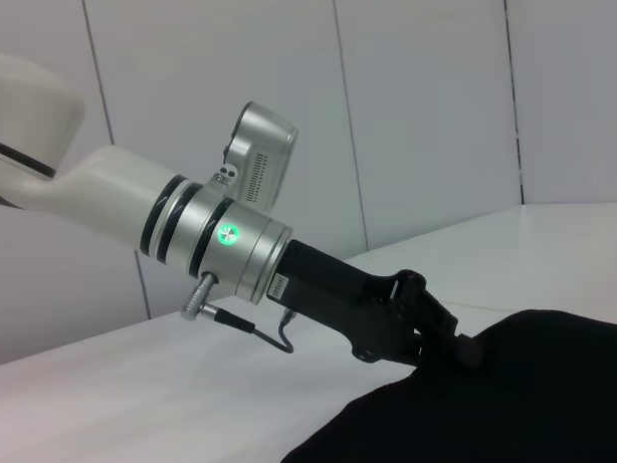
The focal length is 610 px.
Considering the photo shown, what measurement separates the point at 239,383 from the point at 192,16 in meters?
0.559

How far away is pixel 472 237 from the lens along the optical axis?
1012 mm

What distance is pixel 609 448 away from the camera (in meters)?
0.327

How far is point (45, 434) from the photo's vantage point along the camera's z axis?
474 mm

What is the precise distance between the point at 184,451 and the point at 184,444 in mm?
11

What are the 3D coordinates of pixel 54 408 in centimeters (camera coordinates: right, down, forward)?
(-21.7, 15.2, 52.9)

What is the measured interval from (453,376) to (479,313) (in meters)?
0.184

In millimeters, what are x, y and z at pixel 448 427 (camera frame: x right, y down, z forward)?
(86, 121, 376)

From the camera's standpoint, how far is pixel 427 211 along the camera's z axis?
1130 millimetres

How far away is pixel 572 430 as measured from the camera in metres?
0.352

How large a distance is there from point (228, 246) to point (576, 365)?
249 millimetres

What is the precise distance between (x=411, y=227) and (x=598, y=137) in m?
0.369

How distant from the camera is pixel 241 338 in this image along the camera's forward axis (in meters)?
0.640

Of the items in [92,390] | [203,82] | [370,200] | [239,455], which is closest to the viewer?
[239,455]

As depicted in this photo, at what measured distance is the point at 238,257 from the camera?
405 mm

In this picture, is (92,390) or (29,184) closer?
(29,184)

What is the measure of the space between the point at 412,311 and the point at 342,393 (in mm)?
95

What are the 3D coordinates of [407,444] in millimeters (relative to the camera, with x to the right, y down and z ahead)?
(59, 127, 364)

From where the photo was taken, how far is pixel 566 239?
0.882 meters

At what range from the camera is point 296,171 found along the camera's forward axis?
97.2 cm

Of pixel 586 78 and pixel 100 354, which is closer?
pixel 100 354

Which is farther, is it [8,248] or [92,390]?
[8,248]

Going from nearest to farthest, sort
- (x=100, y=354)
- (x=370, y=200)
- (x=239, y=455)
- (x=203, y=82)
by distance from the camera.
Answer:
(x=239, y=455) < (x=100, y=354) < (x=203, y=82) < (x=370, y=200)
